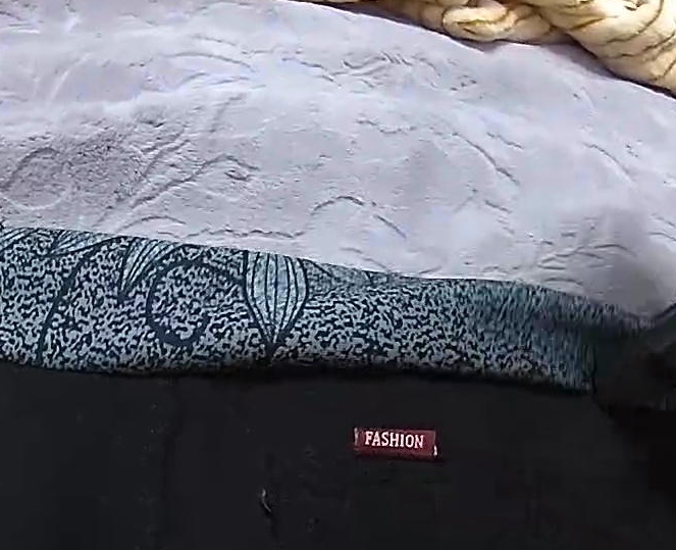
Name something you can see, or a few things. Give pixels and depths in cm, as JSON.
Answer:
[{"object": "speckled blue-grey waistband", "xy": [121, 312], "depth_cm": 14.9}, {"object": "lilac plush blanket", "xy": [121, 93], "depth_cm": 23.1}, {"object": "small maroon FASHION label", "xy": [396, 440], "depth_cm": 14.9}]

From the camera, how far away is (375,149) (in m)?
0.243

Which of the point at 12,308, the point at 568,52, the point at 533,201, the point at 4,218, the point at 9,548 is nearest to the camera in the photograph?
the point at 9,548

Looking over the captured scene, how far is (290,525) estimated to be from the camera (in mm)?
128

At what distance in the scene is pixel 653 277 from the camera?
0.812 ft

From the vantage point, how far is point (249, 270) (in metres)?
0.165

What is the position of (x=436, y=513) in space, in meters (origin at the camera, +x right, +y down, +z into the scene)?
(0.024, 0.054, 0.138)

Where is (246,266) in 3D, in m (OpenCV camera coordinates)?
(-0.024, -0.002, 0.166)

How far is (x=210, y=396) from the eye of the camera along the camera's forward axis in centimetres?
14.4

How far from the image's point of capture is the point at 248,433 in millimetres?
140

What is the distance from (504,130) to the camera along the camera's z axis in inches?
11.14

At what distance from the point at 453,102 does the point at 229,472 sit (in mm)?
213

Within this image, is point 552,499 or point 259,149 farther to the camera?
point 259,149

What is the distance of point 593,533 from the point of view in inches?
5.74

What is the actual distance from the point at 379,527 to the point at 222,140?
0.479 feet

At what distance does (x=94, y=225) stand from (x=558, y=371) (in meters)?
0.148

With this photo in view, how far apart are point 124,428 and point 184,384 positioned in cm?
1.8

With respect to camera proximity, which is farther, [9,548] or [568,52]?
[568,52]
